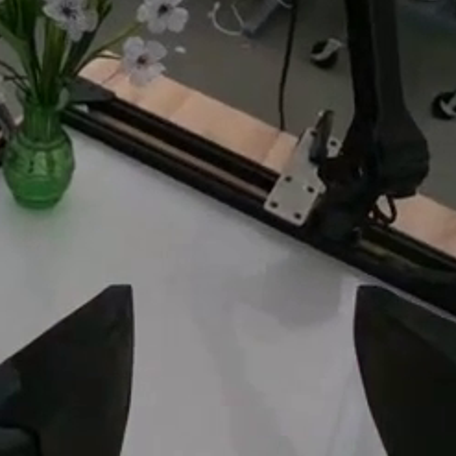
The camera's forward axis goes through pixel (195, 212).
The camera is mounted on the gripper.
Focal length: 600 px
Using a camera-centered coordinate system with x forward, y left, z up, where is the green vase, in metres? 0.597, 0.154, 0.058
